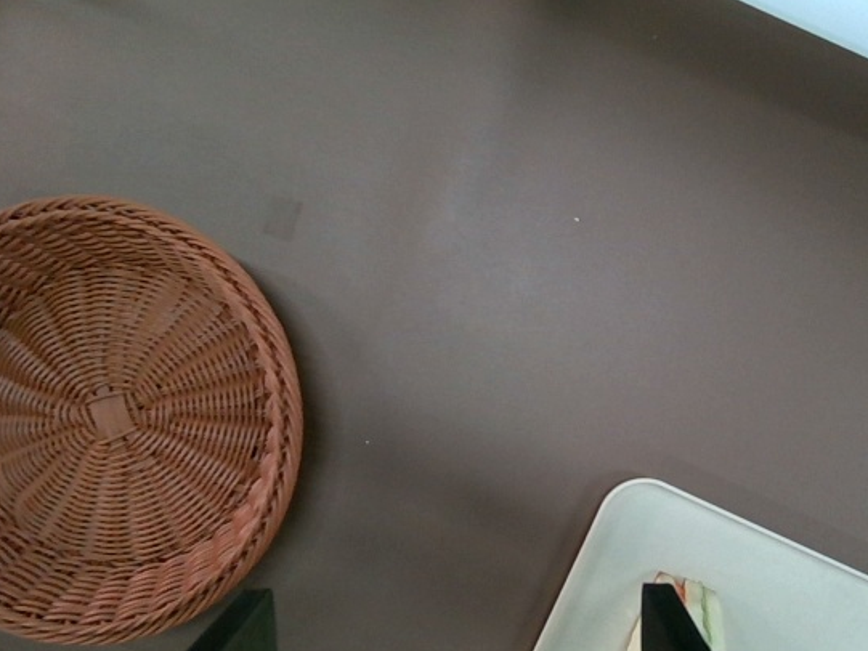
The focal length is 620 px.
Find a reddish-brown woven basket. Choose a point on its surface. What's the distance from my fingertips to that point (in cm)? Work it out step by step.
Where the fingertips would meet: pixel (454, 566), depth: about 16.3 cm
Reddish-brown woven basket: pixel (145, 417), depth: about 44.4 cm
Forward = object depth - fingertip depth = 44.4 - 16.3 = 28.1 cm
Right of the fingertips: about -24.3 cm
Down from the fingertips: about -1.6 cm
Straight-line distance = sqrt(forward^2 + right^2 + down^2) = sqrt(28.1^2 + (-24.3)^2 + (-1.6)^2) = 37.2 cm
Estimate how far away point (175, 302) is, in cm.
44.5
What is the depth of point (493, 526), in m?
0.457
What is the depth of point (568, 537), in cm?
45.7
